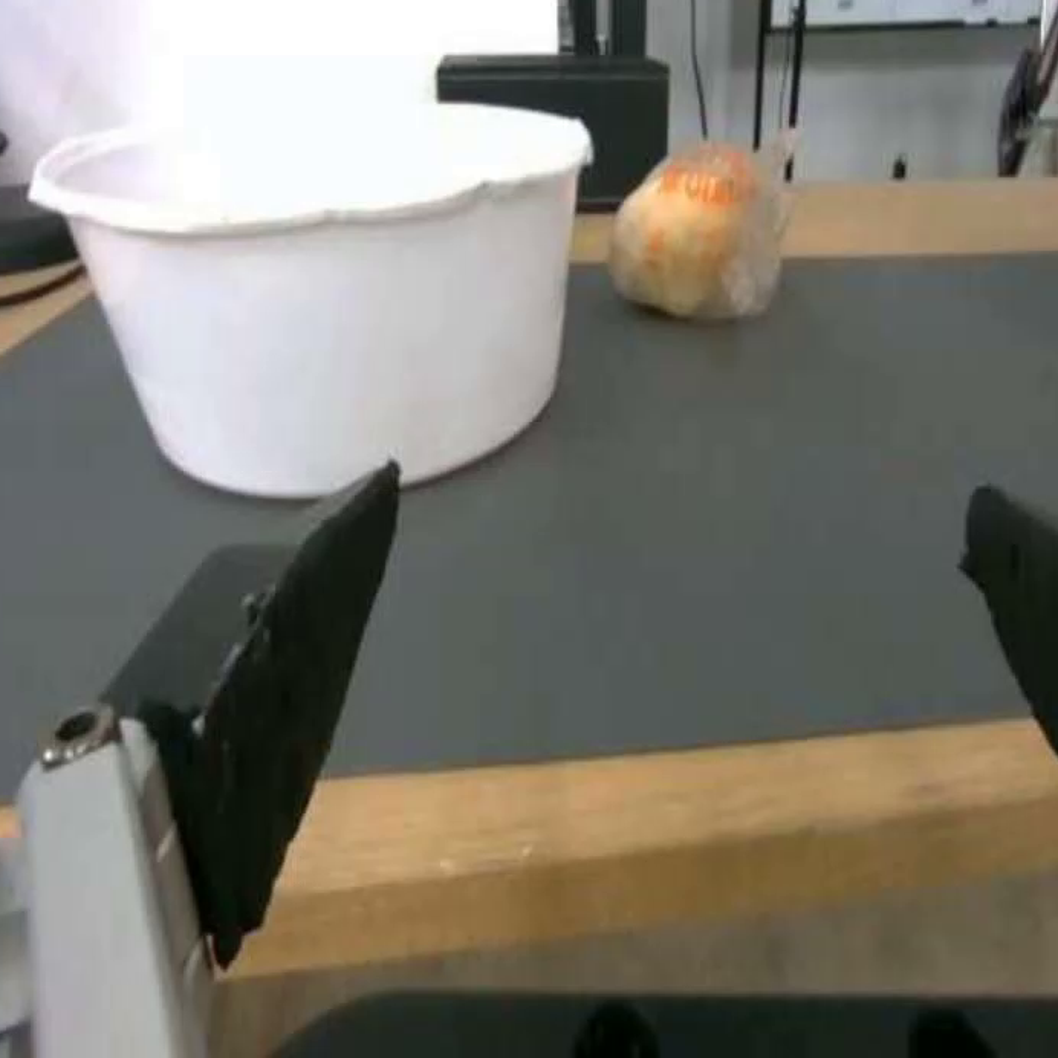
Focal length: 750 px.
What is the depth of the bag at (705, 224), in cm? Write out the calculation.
Actual size ~ 9.9 cm
Edges: (615, 220), (783, 228)
Size in pixels = sqrt((783 - 615)**2 + (228 - 220)**2) = 168 px
Distance = focal length * actual size / size in pixels = 750 * 9.9 / 168 = 44.2 cm
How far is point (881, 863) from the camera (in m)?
0.20
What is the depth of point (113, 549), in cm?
27.4
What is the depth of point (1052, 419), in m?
0.36
